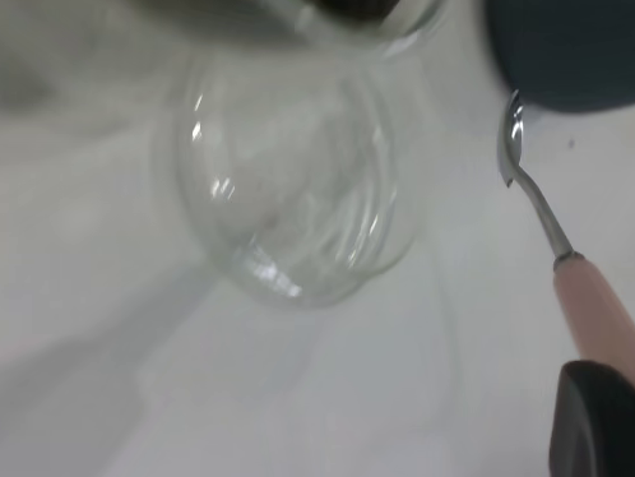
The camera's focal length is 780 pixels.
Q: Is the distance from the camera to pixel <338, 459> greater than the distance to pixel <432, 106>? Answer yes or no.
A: no
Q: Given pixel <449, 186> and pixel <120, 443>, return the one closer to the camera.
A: Pixel <120, 443> is nearer the lens.
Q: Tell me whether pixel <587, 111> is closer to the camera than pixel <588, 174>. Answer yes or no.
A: yes
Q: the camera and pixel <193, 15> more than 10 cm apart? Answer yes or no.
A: yes
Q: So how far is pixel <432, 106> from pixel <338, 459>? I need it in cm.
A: It's about 14.4 cm.
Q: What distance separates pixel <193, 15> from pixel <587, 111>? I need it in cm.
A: Close to 19.4 cm.
